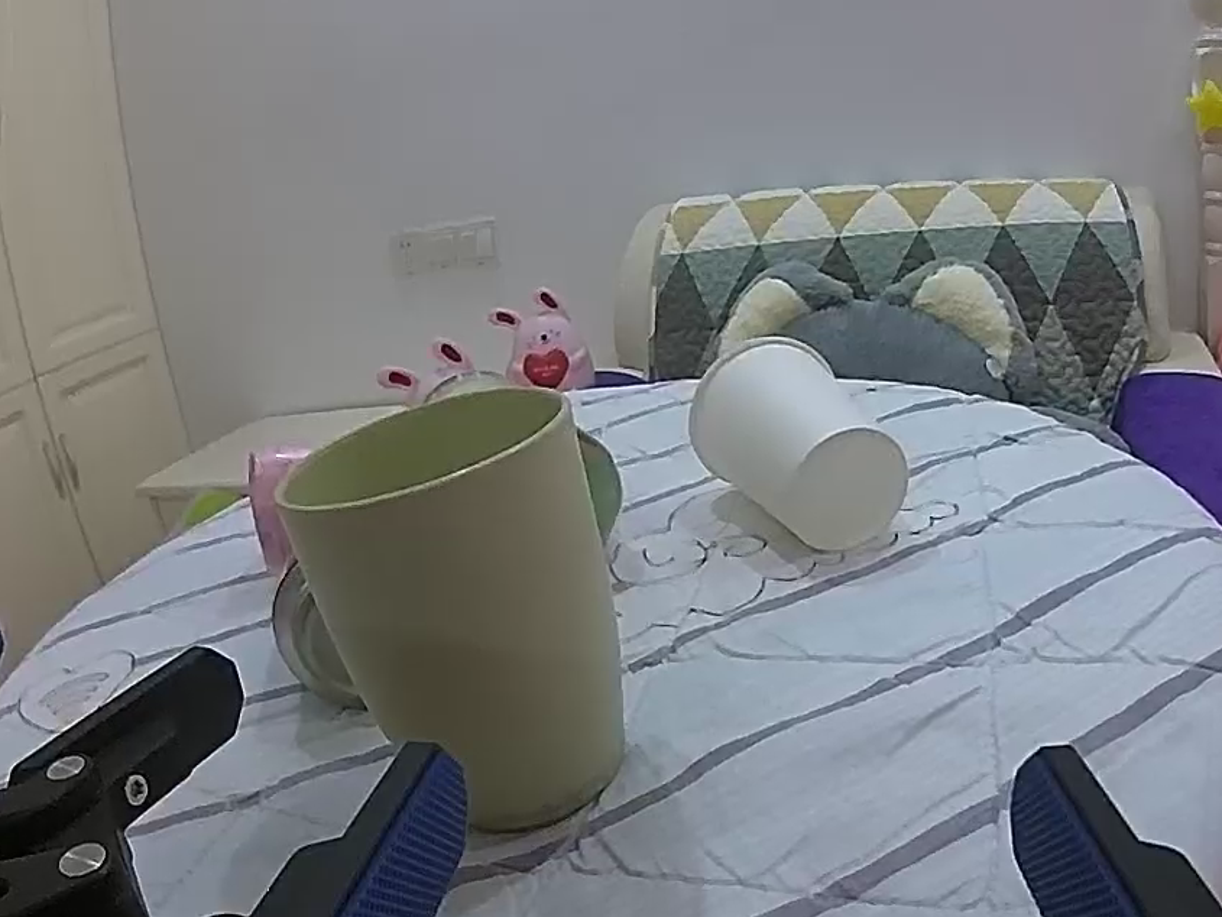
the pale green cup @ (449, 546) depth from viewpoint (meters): 0.18
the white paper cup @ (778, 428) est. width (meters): 0.06
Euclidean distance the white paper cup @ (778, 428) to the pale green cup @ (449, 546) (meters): 0.18
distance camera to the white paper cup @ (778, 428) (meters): 0.34
